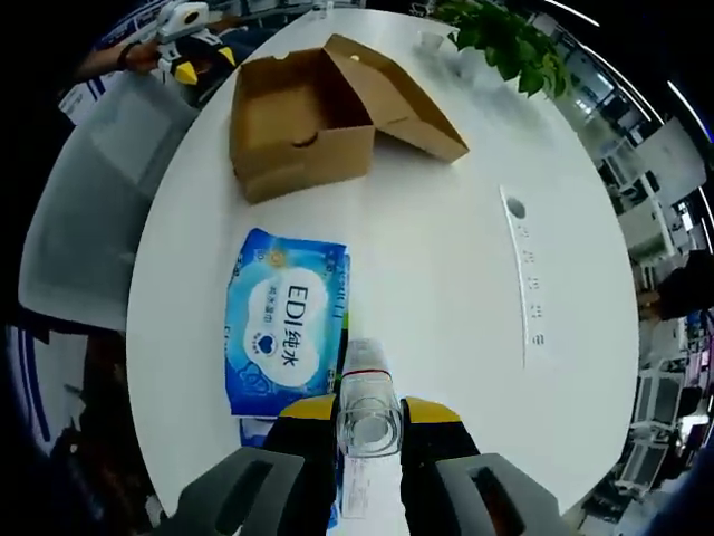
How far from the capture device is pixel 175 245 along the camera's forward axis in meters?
0.234

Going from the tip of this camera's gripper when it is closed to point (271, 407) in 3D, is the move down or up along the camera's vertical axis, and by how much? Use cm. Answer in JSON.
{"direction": "down", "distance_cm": 5.7}

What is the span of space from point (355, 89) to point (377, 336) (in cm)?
30.3

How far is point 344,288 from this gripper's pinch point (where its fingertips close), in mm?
107

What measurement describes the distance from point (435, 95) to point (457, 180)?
26.0 centimetres

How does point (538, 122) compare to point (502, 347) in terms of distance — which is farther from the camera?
point (538, 122)

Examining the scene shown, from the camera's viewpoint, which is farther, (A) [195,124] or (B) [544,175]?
(B) [544,175]

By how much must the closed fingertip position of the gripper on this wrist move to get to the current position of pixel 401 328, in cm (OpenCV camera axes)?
(2.5, -0.8, 12.5)

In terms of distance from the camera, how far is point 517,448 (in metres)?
0.234

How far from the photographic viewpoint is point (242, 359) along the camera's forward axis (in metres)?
0.190

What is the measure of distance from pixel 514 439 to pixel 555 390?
106 mm

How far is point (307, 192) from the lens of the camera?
10.82 inches

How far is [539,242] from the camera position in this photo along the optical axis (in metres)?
0.314

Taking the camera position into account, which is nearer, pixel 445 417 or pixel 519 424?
pixel 445 417

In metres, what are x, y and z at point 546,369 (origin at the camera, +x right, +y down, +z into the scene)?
(0.271, 0.126, 0.267)

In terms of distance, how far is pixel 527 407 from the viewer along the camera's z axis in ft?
0.821

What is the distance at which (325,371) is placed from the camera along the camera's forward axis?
0.201m

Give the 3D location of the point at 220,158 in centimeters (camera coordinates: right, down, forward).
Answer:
(-22.7, -19.7, 27.2)

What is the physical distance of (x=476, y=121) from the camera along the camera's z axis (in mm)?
369

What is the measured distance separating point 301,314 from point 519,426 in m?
0.331

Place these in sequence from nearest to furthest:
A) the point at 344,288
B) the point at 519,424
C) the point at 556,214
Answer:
the point at 344,288, the point at 519,424, the point at 556,214

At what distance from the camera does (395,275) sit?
0.871 feet

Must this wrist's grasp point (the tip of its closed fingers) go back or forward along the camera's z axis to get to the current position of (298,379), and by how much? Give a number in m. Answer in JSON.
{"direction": "forward", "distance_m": 0.068}

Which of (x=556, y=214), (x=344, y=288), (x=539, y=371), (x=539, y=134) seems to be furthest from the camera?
(x=539, y=134)

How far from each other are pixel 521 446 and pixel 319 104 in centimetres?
64.3

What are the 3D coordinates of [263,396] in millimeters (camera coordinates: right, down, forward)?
(-96, 103, 186)

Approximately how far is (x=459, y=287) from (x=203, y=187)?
1.239 feet
